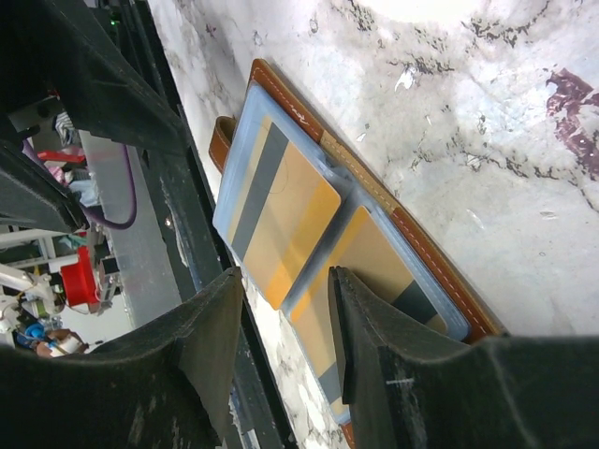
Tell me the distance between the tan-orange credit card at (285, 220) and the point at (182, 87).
approx. 7 inches
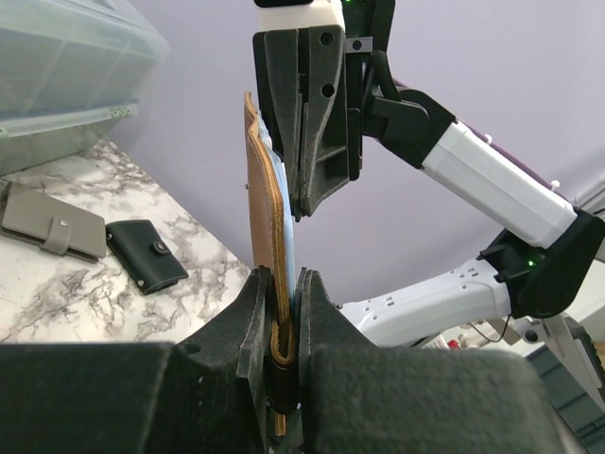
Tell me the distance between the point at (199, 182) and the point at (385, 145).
approx. 19 inches
